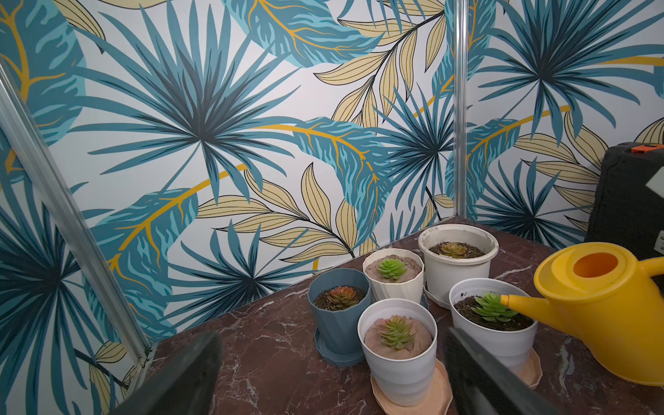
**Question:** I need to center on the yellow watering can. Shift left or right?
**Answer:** right

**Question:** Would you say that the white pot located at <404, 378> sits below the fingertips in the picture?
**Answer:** yes

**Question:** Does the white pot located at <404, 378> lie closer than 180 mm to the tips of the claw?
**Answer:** no

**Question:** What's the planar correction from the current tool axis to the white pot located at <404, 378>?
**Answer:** right by 109 mm; down by 283 mm

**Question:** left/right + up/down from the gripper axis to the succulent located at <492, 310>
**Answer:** right by 274 mm; down by 239 mm

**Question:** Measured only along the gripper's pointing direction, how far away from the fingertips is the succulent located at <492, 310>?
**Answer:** ~216 mm

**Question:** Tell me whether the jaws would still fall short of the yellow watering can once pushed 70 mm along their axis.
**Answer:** yes

